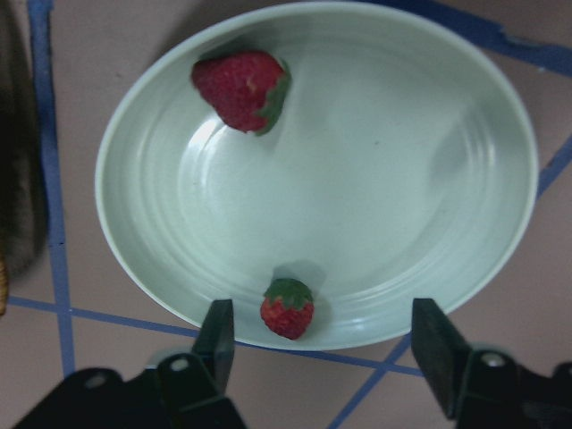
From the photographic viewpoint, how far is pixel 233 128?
0.573ft

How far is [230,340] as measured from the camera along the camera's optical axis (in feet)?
0.477

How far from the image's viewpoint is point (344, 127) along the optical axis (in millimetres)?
184

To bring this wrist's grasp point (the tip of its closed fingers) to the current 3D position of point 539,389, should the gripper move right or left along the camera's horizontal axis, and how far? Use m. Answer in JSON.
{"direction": "right", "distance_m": 0.047}

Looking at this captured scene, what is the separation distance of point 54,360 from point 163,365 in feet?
0.931

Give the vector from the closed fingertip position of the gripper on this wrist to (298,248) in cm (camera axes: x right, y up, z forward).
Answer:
(-0.8, 1.9, 7.4)

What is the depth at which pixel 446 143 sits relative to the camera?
18.6cm

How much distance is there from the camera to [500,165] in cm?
18.2

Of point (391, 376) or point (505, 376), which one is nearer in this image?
point (505, 376)

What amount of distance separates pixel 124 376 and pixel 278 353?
0.132 m

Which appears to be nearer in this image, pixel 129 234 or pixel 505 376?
pixel 505 376

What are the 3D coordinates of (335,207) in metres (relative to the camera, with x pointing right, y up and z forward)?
(0.022, 0.003, 0.214)

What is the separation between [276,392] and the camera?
0.354 meters

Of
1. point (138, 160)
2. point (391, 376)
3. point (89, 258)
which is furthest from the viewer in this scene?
point (391, 376)

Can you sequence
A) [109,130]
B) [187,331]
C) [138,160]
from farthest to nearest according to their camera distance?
1. [187,331]
2. [138,160]
3. [109,130]

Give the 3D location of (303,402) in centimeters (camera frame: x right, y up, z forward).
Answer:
(0.9, -16.5, 36.5)

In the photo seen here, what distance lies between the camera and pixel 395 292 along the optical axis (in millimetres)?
244

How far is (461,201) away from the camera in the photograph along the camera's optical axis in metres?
0.204

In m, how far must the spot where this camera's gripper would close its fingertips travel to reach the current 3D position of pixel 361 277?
0.090

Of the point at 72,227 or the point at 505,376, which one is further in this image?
the point at 72,227

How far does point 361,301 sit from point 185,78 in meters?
0.163

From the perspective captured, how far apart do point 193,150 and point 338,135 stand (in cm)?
6.6

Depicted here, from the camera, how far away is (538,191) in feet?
0.698

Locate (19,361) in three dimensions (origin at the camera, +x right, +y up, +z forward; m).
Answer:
(-0.216, -0.117, 0.329)

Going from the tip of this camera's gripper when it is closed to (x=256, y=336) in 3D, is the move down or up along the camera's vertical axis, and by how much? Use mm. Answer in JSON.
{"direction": "down", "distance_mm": 37}

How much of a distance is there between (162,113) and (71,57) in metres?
0.045

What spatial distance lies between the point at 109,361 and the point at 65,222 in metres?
0.147
